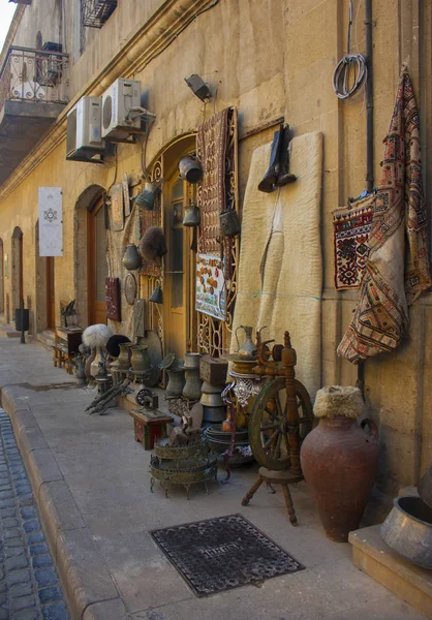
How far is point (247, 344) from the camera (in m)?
4.484
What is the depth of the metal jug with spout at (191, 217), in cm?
632.4
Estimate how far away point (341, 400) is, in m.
3.418
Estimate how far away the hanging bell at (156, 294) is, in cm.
747.7
